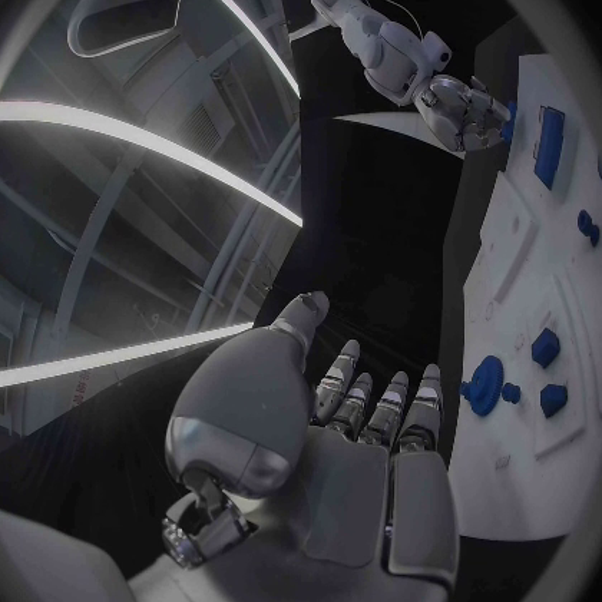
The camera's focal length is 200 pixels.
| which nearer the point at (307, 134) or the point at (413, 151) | point at (413, 151) |
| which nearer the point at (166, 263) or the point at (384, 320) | point at (384, 320) |
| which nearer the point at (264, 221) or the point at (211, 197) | point at (211, 197) |
